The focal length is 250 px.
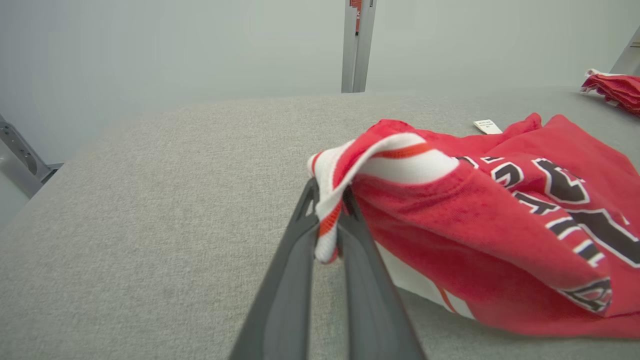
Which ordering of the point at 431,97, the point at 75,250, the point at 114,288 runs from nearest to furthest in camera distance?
the point at 114,288 < the point at 75,250 < the point at 431,97

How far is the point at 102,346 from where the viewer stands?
14.5 cm

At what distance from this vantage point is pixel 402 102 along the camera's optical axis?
1.263 ft

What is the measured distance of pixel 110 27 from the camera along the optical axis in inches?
21.38

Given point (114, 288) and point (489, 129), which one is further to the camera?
point (489, 129)

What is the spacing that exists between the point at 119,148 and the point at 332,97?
1.018 feet

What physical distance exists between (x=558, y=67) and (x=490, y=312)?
3.477ft

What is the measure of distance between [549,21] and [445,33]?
0.34m

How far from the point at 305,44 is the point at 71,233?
0.61 meters

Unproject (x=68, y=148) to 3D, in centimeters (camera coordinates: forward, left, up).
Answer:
(71.2, 76.6, 7.2)

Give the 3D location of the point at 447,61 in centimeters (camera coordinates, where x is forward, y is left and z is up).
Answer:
(72.3, -38.6, 33.3)

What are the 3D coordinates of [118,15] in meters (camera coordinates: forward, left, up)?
(0.532, 0.459, 0.358)

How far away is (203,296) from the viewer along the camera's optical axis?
166mm

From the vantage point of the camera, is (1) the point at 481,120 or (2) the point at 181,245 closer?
(2) the point at 181,245

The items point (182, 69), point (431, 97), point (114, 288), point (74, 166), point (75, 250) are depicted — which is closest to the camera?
point (114, 288)

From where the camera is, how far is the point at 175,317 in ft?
0.52

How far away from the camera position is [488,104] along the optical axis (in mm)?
384

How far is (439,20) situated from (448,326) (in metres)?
0.75

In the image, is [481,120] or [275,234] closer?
[275,234]

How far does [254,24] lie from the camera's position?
0.59 metres

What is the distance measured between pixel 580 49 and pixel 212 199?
1.18 metres

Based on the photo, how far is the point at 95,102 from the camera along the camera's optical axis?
25.32 inches

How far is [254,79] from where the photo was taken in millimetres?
674
